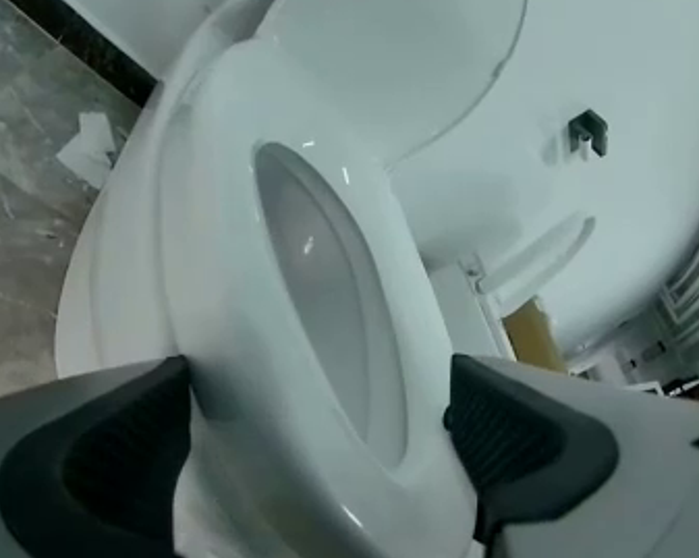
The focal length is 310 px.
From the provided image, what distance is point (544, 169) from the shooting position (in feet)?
3.534

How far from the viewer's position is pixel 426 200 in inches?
43.37

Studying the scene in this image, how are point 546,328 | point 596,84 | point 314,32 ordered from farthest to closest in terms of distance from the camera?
point 546,328, point 596,84, point 314,32

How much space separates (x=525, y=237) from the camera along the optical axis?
1457 mm

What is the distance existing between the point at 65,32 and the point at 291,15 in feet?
2.045

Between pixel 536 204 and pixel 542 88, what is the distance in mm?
580

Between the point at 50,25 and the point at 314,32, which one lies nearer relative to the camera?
the point at 314,32

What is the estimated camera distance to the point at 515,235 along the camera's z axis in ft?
4.659

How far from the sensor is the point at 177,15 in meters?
0.452

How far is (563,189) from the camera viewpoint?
1.211 m

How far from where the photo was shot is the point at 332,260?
403 mm

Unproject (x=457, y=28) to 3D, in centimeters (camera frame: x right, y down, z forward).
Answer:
(17.3, -36.3, 36.2)

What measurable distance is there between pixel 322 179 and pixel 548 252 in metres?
1.039

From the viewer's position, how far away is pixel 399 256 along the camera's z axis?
15.79 inches

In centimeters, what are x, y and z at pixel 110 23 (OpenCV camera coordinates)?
(-52.6, -53.5, 42.0)

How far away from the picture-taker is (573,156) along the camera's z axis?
1047 mm

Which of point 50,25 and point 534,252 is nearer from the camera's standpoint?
point 50,25

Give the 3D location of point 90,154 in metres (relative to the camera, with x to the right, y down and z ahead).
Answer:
(-0.506, -0.219, 0.456)

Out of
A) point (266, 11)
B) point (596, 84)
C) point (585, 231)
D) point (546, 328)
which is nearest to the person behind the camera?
point (266, 11)

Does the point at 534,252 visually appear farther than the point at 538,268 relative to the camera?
No

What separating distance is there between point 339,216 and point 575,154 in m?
1.183

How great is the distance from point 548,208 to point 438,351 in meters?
1.308

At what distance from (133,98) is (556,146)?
138.2 cm
